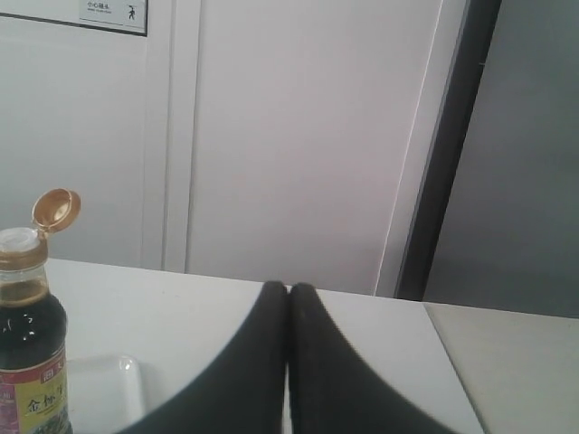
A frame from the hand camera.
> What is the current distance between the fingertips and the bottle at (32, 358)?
Approximately 33.5 cm.
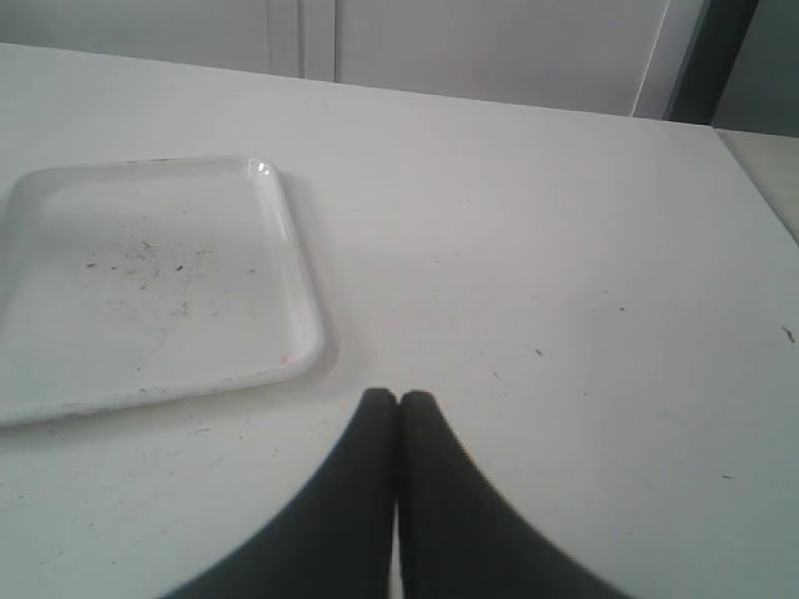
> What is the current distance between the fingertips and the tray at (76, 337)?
Approximately 29.1 cm.
